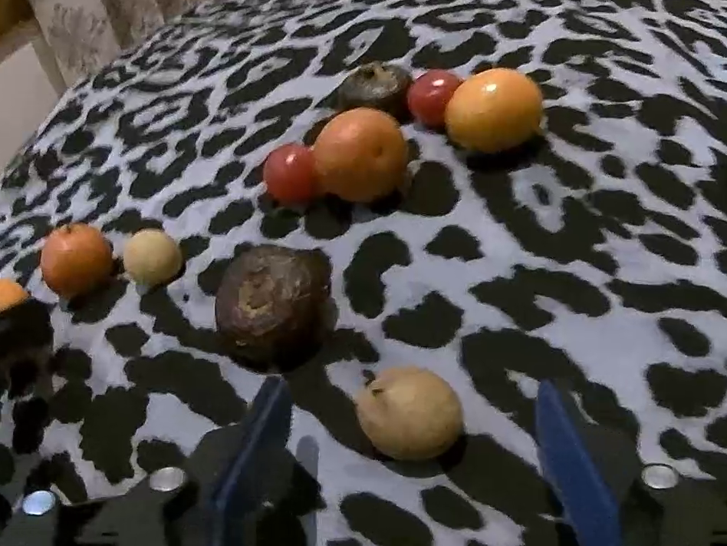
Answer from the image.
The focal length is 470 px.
Would a coin placed midway between the brown wrinkled fruit at (271, 305) and the pale pear-like fruit at (409, 412) be on the left of the pale pear-like fruit at (409, 412) in the photo?
Answer:
yes
If you cut the photo vertically between the pale pear-like fruit at (409, 412) and the brown wrinkled fruit at (271, 305), would the brown wrinkled fruit at (271, 305) be on the right-hand piece?
Answer:
no
